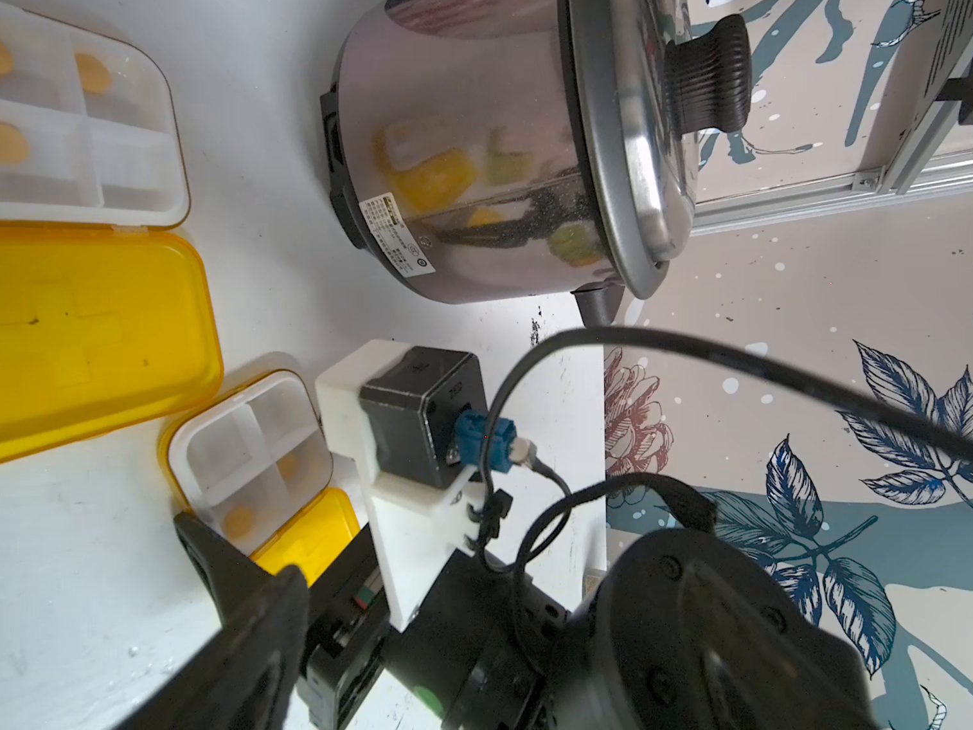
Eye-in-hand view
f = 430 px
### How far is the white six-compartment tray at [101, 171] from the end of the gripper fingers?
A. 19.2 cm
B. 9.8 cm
A.

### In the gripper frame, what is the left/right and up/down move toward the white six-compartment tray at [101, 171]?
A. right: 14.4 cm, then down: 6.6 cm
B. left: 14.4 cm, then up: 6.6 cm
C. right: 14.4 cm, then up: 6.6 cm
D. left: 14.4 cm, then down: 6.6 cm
B.

